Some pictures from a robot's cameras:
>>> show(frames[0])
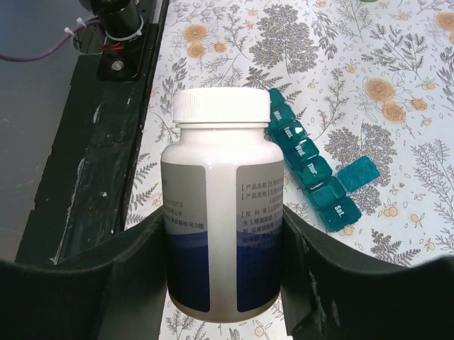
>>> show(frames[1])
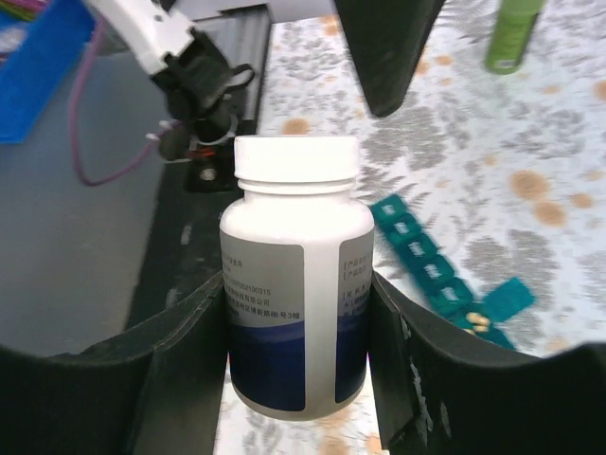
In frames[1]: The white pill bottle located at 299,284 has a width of 4.7 centimetres.
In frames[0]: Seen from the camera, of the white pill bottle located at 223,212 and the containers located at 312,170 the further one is the containers.
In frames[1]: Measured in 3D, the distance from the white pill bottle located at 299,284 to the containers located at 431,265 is 29.9 centimetres.
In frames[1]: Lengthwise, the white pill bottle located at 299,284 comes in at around 8.5 centimetres.
